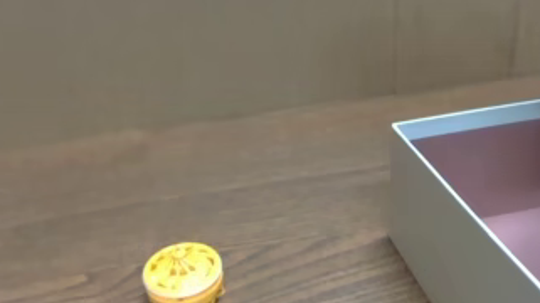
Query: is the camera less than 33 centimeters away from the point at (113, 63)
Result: No
